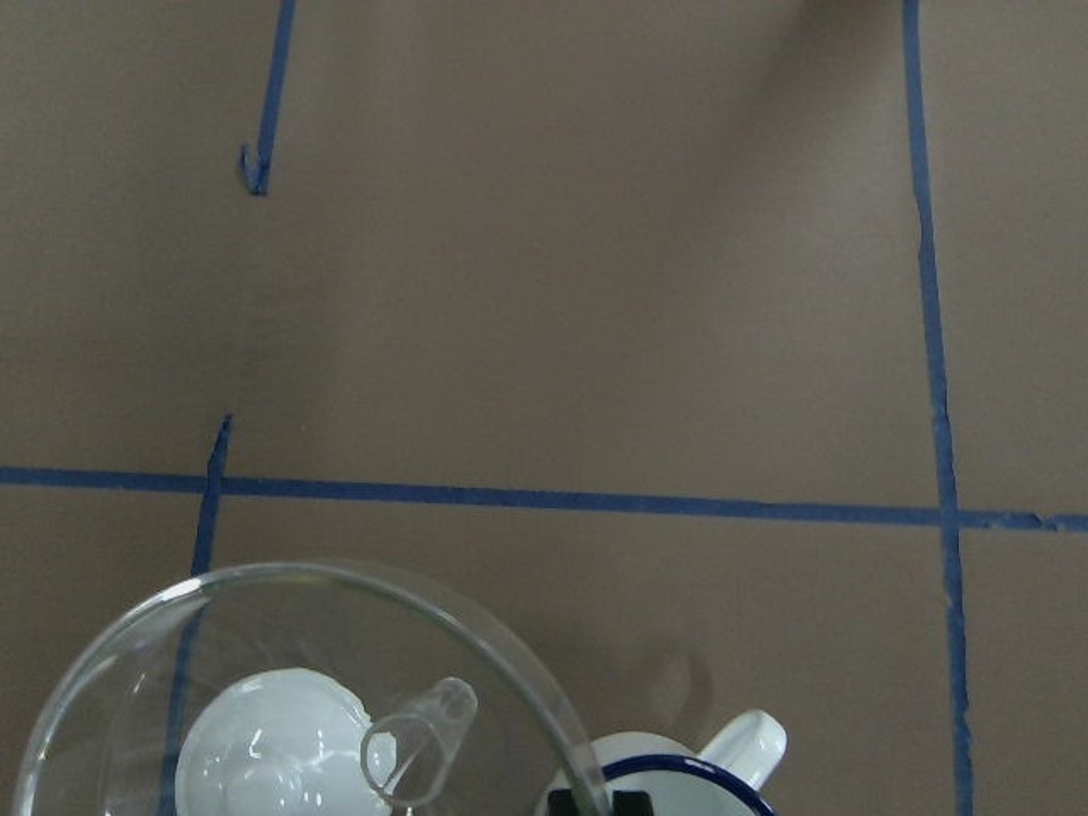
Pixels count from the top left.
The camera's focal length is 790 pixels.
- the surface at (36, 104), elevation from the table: 0.0 cm.
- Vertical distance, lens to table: 43.0 cm.
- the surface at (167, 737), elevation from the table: 15.3 cm.
